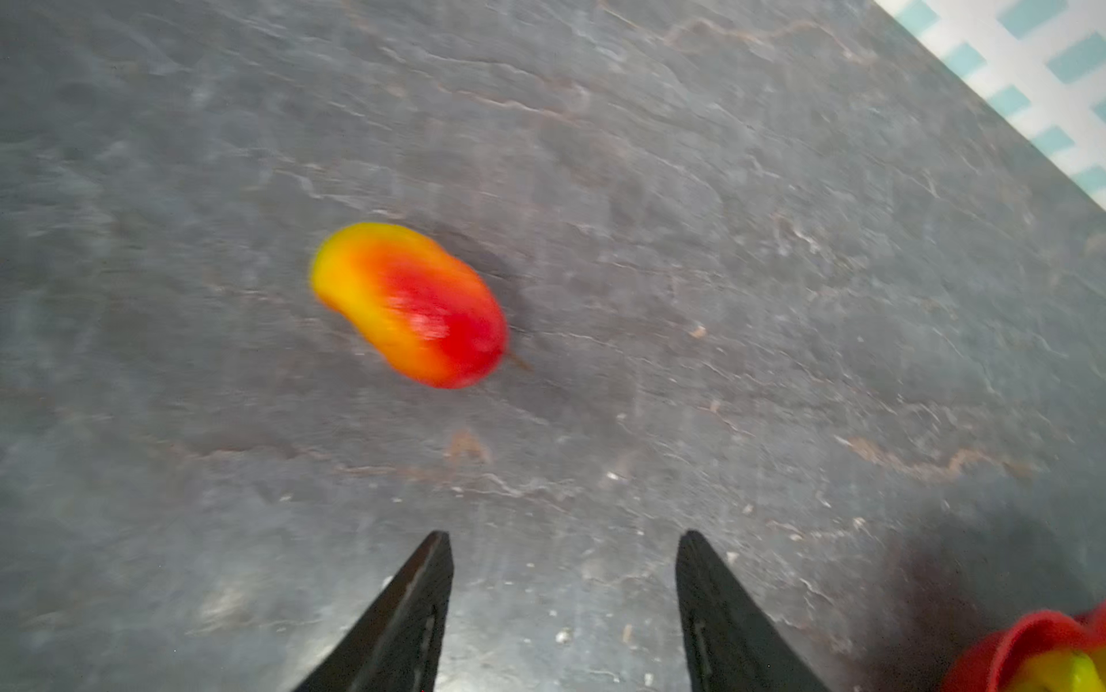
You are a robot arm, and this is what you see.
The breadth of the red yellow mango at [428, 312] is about 0.044 m.
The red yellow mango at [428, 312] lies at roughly 0.143 m from the camera.
